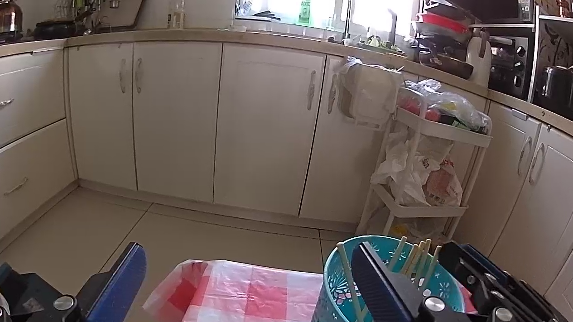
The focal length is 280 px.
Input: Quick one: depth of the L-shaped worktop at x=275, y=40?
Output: 0.906 m
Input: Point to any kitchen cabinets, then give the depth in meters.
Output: x=267, y=120, 1.028 m
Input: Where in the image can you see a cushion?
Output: I can't spot any cushion.
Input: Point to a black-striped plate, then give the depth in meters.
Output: I don't see any black-striped plate in this image.
